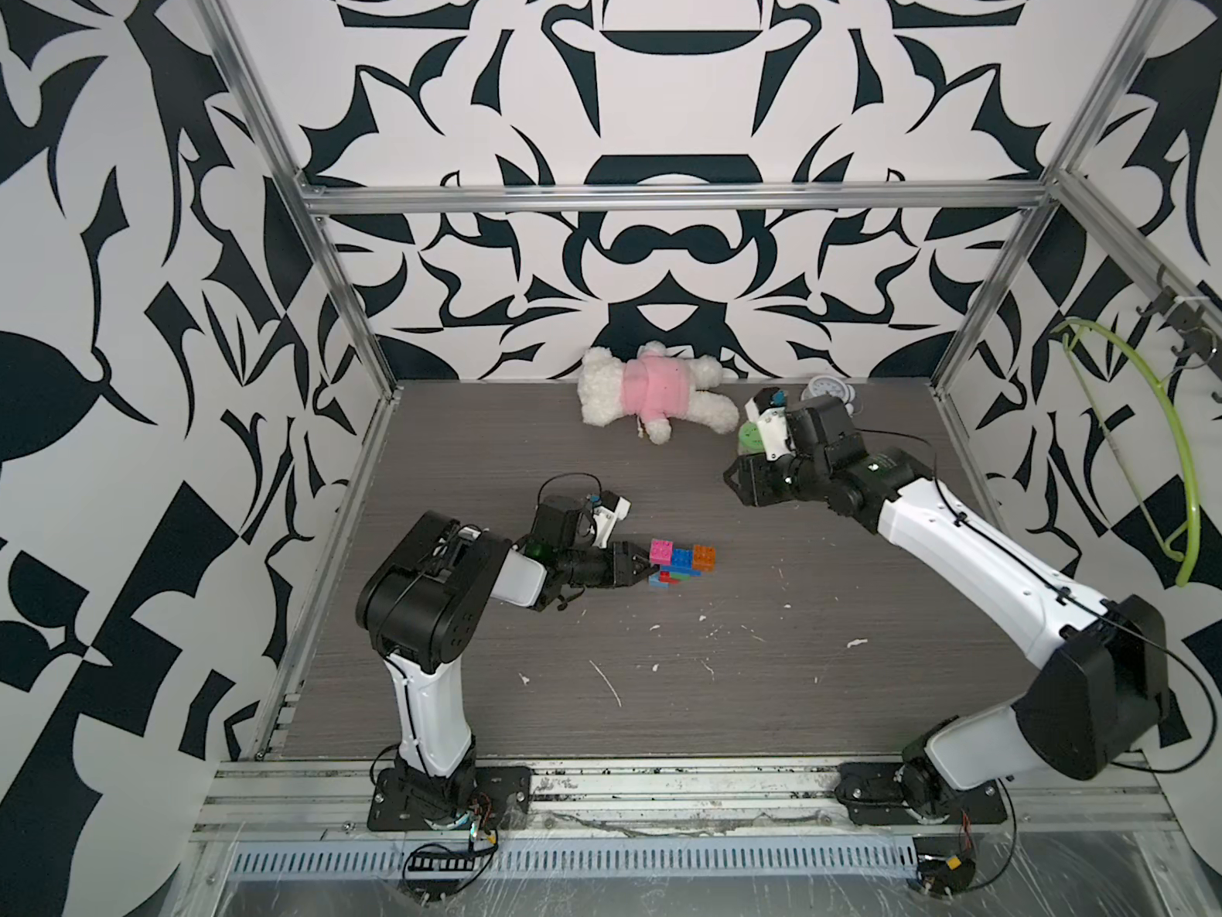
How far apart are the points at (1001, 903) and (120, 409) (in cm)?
114.1
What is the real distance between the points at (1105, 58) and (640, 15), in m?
0.65
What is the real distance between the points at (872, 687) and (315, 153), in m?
1.16
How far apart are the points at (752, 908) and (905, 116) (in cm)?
108.0
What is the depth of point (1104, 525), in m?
0.85
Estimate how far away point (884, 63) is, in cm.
81.7
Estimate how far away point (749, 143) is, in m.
0.90
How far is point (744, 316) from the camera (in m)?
1.16
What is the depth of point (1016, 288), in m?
1.06
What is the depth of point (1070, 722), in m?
0.44
